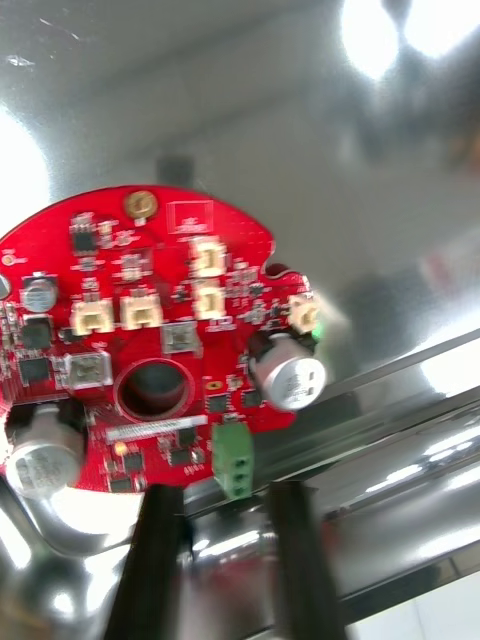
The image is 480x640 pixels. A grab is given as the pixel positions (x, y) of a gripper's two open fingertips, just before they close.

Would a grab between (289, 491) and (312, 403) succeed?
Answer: No

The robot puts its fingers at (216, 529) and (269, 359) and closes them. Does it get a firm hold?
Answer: No

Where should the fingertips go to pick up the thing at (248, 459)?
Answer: [[177, 454], [280, 451]]

